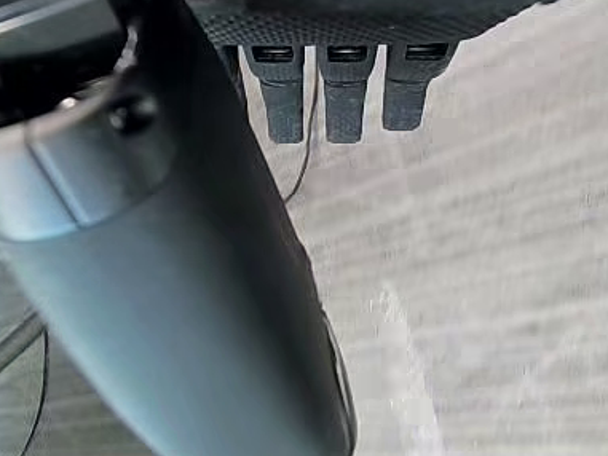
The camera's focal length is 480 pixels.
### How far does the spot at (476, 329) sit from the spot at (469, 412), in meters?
About 0.110 metres

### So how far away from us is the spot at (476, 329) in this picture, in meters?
About 0.650 metres

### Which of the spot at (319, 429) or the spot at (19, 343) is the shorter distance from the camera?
The spot at (319, 429)

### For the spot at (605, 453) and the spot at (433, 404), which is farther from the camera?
The spot at (433, 404)

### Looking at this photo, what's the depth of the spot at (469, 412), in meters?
About 0.662 metres

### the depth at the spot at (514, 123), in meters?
About 0.597 metres

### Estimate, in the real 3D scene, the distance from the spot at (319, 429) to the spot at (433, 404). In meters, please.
About 0.677 metres

